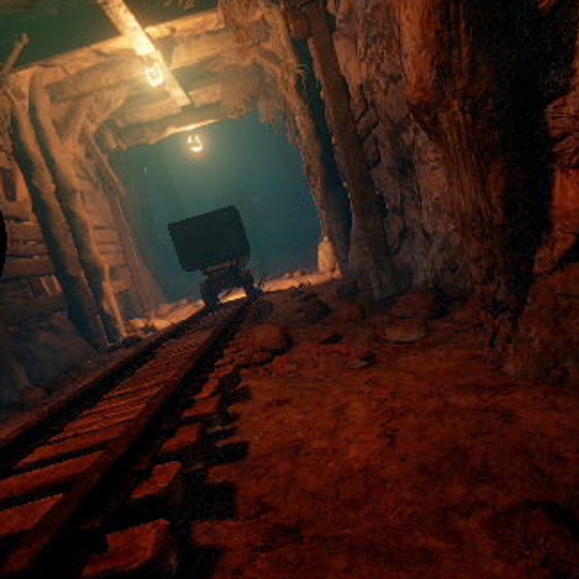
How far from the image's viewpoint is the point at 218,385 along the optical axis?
2.91m

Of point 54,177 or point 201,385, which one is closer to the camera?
point 201,385

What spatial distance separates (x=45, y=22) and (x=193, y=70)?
13.5ft

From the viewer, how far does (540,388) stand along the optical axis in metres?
2.10

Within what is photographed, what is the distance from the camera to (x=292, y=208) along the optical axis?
20533 millimetres

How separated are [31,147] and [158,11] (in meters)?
2.64

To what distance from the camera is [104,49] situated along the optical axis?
9.63 meters

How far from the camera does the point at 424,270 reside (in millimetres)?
5335

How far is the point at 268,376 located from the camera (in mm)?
3499

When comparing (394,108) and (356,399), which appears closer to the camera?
(356,399)

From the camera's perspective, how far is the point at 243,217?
17.1 meters

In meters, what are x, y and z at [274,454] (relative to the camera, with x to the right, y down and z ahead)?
(-0.06, 0.68, 2.29)

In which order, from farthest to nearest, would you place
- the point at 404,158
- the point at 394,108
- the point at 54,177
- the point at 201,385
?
1. the point at 54,177
2. the point at 404,158
3. the point at 394,108
4. the point at 201,385

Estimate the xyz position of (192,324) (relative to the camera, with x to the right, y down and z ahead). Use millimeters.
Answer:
(-1218, 468, 7203)

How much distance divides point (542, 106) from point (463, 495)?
1582mm

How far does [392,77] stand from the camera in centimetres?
536

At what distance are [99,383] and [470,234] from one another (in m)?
2.46

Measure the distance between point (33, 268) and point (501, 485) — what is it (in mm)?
7588

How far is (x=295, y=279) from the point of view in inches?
451

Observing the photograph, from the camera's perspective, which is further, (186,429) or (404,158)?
(404,158)

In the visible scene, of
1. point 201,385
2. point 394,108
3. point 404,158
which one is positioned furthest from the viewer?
point 404,158

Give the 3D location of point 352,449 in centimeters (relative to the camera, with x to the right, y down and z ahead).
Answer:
(24, 61, 211)

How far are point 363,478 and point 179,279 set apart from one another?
15.6m
